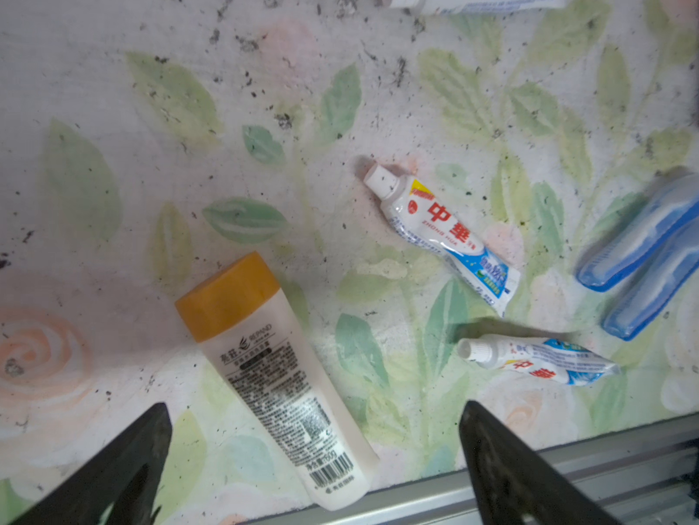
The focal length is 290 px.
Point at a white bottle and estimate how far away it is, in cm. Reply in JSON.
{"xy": [239, 318], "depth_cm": 12.0}
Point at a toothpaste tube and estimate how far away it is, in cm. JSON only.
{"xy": [420, 217], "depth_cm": 14.2}
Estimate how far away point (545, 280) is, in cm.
18.0
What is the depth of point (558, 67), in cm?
16.1
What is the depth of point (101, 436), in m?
0.13
